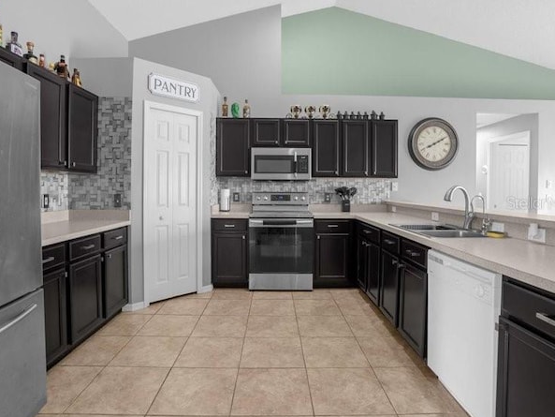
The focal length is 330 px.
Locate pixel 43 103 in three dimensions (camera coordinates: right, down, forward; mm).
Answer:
(-1853, -833, 2603)

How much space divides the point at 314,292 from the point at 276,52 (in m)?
3.57

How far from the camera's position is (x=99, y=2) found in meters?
3.88

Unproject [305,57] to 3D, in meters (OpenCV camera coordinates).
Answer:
(0.45, -2.39, 5.18)

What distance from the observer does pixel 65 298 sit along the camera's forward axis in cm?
242

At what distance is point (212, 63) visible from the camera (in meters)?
4.95

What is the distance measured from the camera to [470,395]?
175 cm

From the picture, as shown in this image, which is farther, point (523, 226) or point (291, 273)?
point (291, 273)

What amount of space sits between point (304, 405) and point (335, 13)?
217 inches

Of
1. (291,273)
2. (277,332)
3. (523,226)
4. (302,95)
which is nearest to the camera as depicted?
(523,226)

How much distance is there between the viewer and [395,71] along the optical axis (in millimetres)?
5260

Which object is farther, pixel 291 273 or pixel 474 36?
pixel 474 36

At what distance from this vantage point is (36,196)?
176 centimetres

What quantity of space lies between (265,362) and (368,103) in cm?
404

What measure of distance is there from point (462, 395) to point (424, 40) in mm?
5344

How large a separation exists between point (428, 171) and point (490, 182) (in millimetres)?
2745

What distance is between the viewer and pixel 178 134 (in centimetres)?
376

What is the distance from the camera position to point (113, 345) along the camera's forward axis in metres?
2.73

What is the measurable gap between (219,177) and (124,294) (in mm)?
2026

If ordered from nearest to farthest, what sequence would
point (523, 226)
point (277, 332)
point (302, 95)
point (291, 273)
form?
point (523, 226) → point (277, 332) → point (291, 273) → point (302, 95)

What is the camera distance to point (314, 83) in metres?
5.14

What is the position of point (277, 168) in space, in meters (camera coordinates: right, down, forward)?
(0.00, -0.56, 4.52)

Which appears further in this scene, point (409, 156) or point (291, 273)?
point (409, 156)
